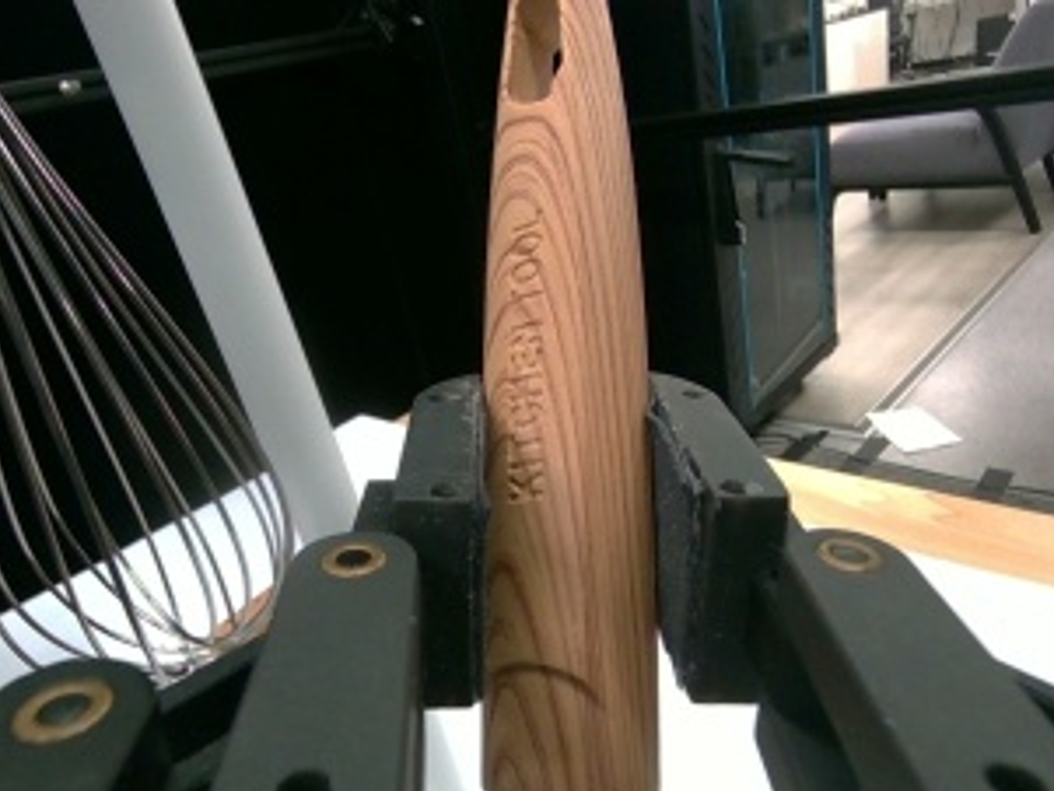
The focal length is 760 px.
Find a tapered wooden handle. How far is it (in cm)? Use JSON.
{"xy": [572, 649], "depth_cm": 8.8}
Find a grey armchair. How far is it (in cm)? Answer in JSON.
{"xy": [957, 148], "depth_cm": 270.0}
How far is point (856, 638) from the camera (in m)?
0.062
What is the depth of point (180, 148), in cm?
16.6
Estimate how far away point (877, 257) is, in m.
2.810
